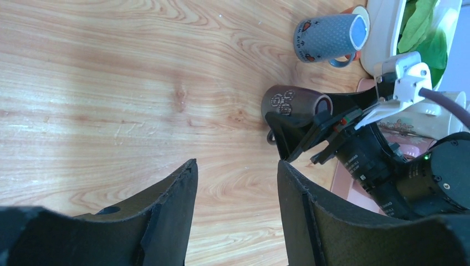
- the blue mug located at <330, 36> forward offset from the gripper tips along the gripper's axis: 23.6 centimetres
- gap fingertips the white mug located at <425, 120>: 44.3 centimetres
- left/right shift for the blue mug located at <330, 36>: right by 12.8 centimetres
